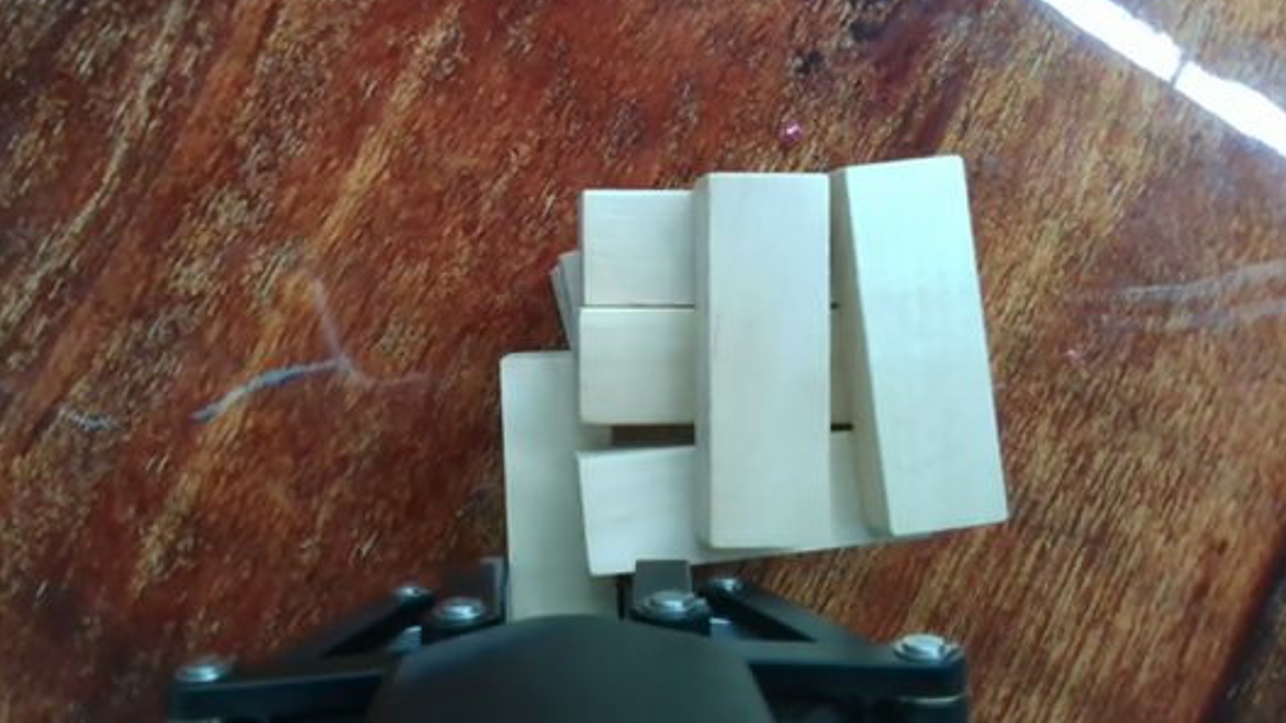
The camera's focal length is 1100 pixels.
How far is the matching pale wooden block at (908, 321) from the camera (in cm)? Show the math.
Actual size ~ 7.4 cm
Edges: (889, 164), (935, 529)
Size in pixels = sqrt((935 - 889)**2 + (529 - 164)**2) = 368 px
Distance from the camera = focal length * actual size / size in pixels = 1100 * 7.4 / 368 = 22.1 cm
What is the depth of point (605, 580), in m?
0.242
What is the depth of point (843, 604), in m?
0.325
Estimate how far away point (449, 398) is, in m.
0.317
